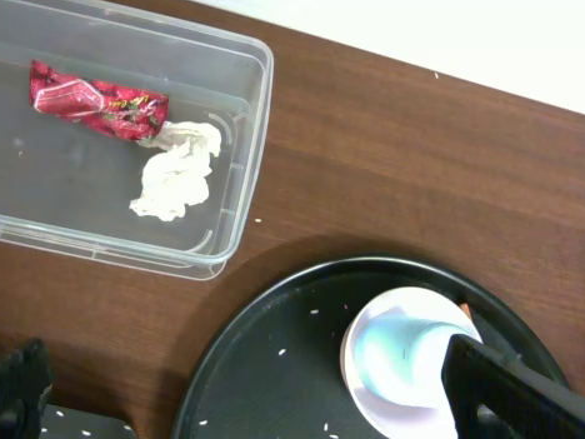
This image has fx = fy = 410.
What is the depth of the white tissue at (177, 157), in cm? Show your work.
Actual span: about 9.1 cm
Opposite edges: (168, 220), (182, 123)
Apparent span = sqrt((182 - 168)^2 + (220 - 123)^2) = 98 px
Distance = focal length * actual span / apparent span = 410 * 9.1 / 98 = 38.1 cm
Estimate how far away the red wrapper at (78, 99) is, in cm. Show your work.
Actual span: about 13.3 cm
Opposite edges: (30, 86), (163, 122)
Apparent span = sqrt((163 - 30)^2 + (122 - 86)^2) = 138 px
Distance = focal length * actual span / apparent span = 410 * 13.3 / 138 = 39.5 cm
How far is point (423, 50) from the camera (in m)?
0.454
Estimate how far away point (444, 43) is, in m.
0.435
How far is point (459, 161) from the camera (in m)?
0.443
